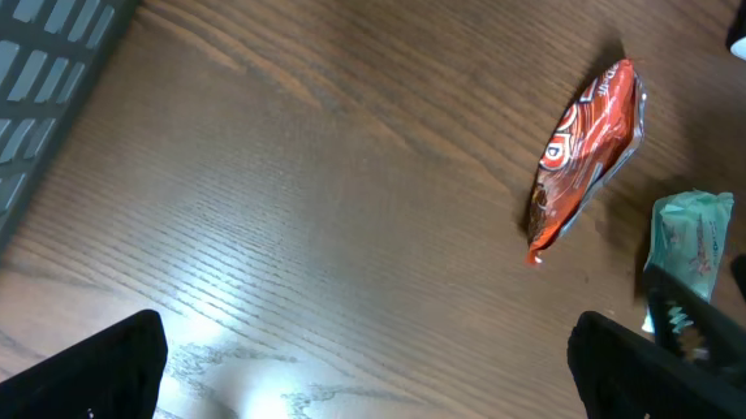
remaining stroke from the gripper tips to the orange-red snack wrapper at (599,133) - 228 millimetres
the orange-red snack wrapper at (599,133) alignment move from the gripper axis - right by 174 millimetres; down by 30 millimetres
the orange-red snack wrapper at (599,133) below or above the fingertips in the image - above
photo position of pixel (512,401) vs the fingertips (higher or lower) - lower
